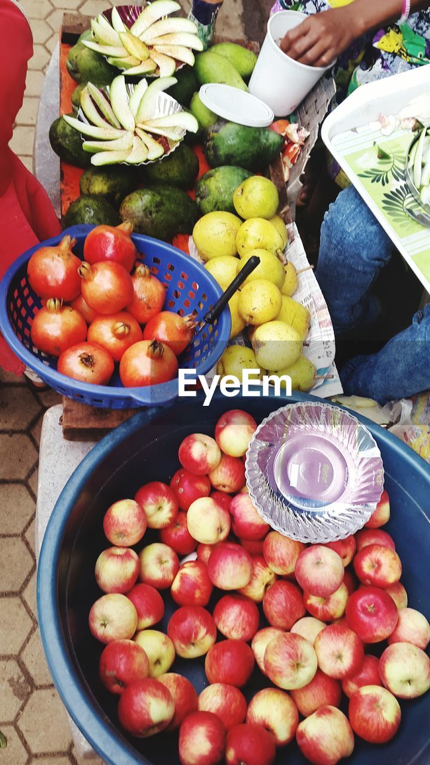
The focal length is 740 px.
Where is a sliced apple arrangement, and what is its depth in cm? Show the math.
Position in the image: (130, 122)
Endpoints: (68, 124), (196, 119)
Size in pixels = √((196 - 68)² + (124 - 119)²) = 128 px
Actual size ≈ 19.2 cm
Distance from the camera = focal length · actual size / size in pixels = 740 · 19.2 / 128 = 111.0 cm
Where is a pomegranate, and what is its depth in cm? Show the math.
Position in the image: (55, 271)
Endpoints: (51, 297), (64, 236)
Size in pixels = √((64 - 51)² + (297 - 236)²) = 62 px
Actual size ≈ 7.5 cm
Distance from the camera = focal length · actual size / size in pixels = 740 · 7.5 / 62 = 89.5 cm
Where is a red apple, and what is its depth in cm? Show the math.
Position in the image: (290, 661)
Endpoints: (283, 634), (296, 687)
Size in pixels = √((296 - 283)² + (687 - 634)²) = 55 px
Actual size ≈ 5.8 cm
Distance from the camera = focal length · actual size / size in pixels = 740 · 5.8 / 55 = 78.0 cm
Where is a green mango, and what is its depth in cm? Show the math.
Position in the image: (241, 145)
Endpoints: (203, 142), (280, 148)
Size in pixels = √((280 - 203)² + (148 - 142)²) = 77 px
Actual size ≈ 12.1 cm
Distance from the camera = focal length · actual size / size in pixels = 740 · 12.1 / 77 = 116.3 cm
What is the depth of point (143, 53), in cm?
117.4
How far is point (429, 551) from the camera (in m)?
0.873
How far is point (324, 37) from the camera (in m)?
1.121
